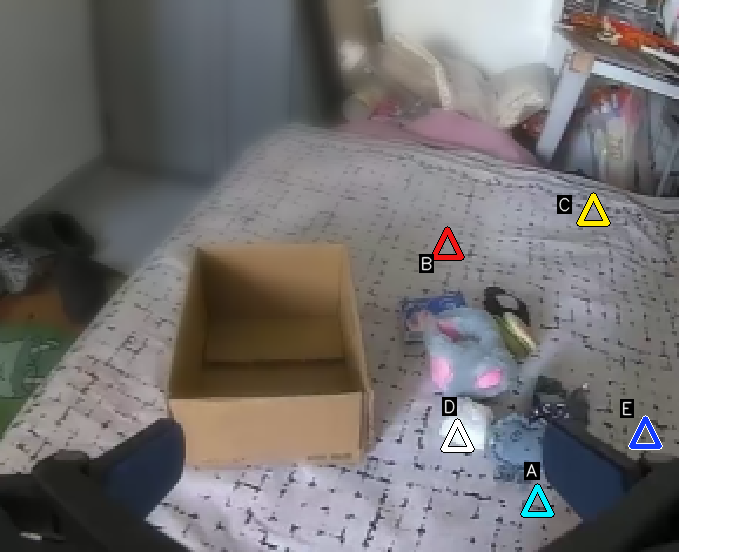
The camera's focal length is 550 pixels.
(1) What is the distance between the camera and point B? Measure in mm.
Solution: Roughly 738 mm.
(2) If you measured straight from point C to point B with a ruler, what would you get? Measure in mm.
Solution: Roughly 287 mm.
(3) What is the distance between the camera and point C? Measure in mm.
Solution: Roughly 826 mm.
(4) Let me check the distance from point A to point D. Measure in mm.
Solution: Roughly 92 mm.
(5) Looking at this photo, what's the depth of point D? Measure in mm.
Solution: Roughly 462 mm.
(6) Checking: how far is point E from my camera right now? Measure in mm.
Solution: Roughly 481 mm.
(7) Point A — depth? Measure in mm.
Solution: Roughly 421 mm.
